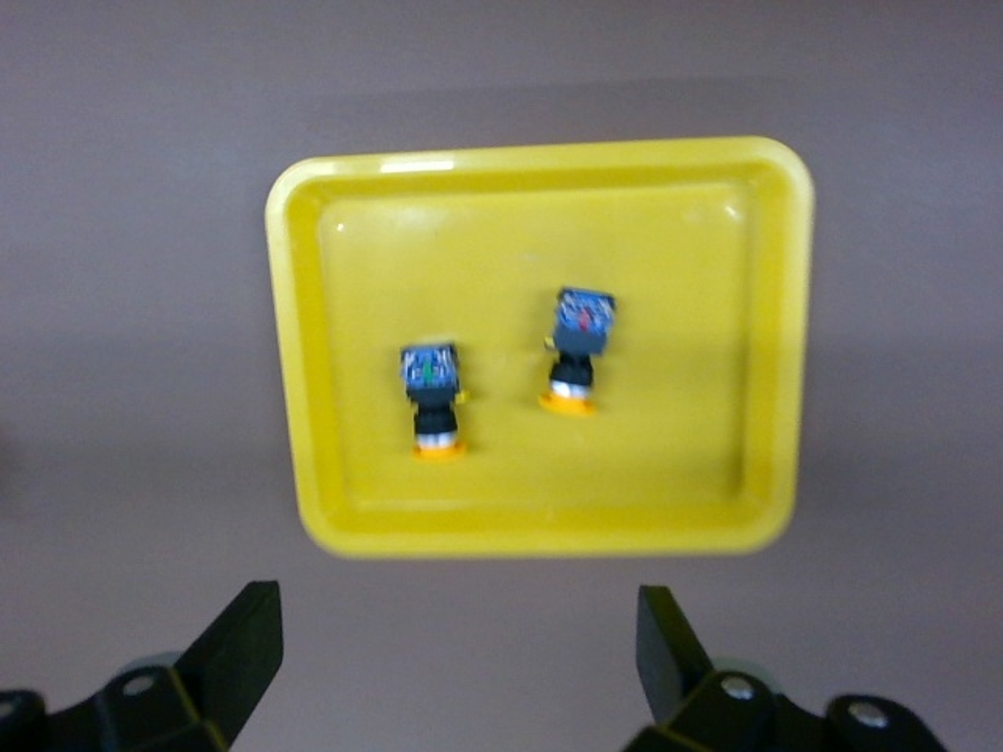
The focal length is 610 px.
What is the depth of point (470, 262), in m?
0.405
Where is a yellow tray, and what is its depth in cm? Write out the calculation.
Pixel: (398, 249)
Opposite edges: (283, 357), (803, 342)
Size in the image = √((803 - 283)² + (357 - 342)²) = 520 px
Actual size ≈ 33.6 cm
Depth = focal length × actual size / size in the image = 610 × 33.6 / 520 = 39.4 cm
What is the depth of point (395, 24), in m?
0.377
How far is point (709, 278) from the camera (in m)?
0.399
